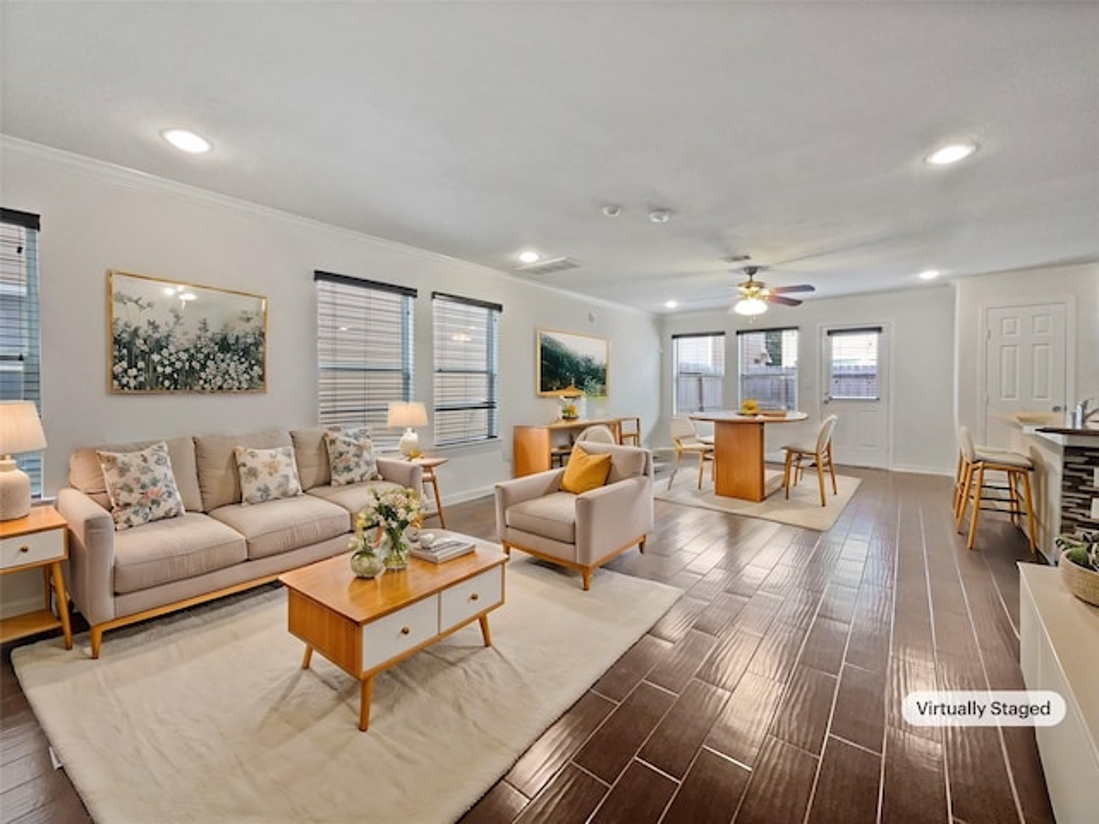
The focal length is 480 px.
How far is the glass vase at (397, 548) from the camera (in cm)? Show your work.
Opposite edges: (397, 533), (397, 571)
Real size ≈ 17.8 cm
Size in the image = 571 - 533 = 38 px
Distance from the camera = focal length × real size / size in the image = 480 × 17.8 / 38 = 224.8 cm
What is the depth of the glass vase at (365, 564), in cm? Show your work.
Opposite edges: (349, 565), (384, 565)
Real size ≈ 15.5 cm
Size in the image = 384 - 349 = 35 px
Distance from the camera = focal length × real size / size in the image = 480 × 15.5 / 35 = 212.6 cm
